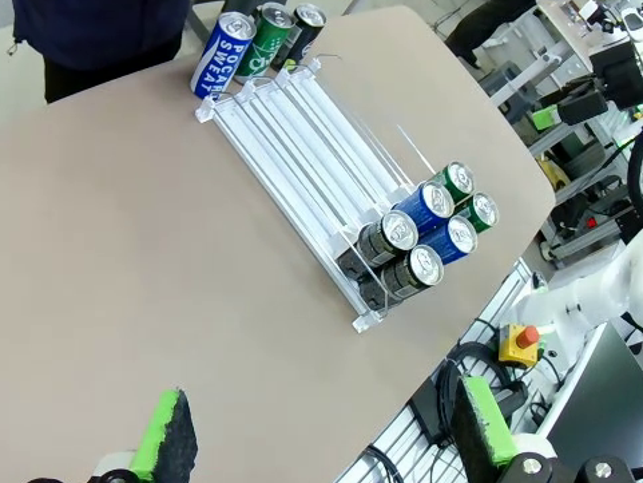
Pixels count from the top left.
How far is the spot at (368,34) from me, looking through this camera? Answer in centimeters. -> 94.0 centimeters
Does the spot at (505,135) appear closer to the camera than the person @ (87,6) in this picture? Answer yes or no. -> No
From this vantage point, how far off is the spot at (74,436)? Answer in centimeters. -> 42.2 centimeters
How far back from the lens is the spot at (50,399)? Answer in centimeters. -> 42.4 centimeters
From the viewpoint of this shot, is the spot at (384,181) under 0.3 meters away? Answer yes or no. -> No
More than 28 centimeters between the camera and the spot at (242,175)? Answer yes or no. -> Yes
